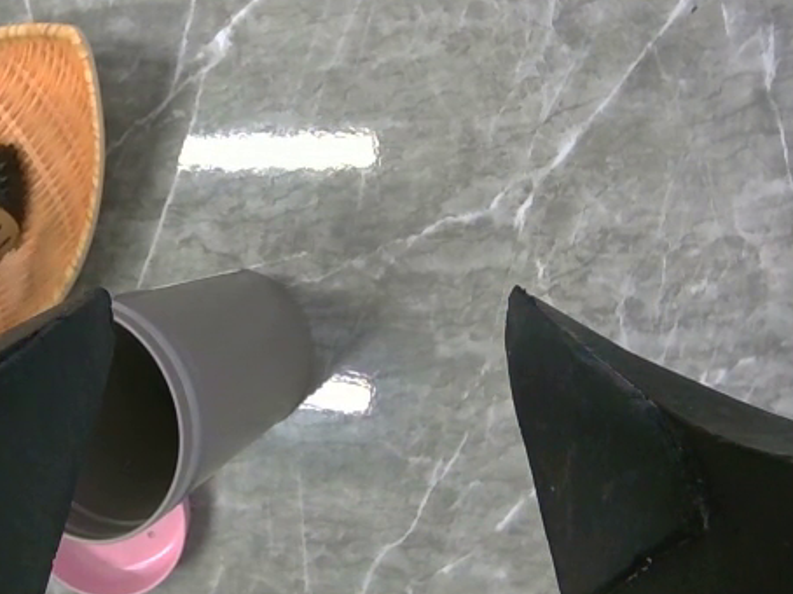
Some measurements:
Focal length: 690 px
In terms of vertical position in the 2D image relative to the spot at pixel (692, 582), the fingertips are further up.
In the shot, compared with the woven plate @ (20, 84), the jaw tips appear lower.
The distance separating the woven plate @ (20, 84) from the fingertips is 399 mm.
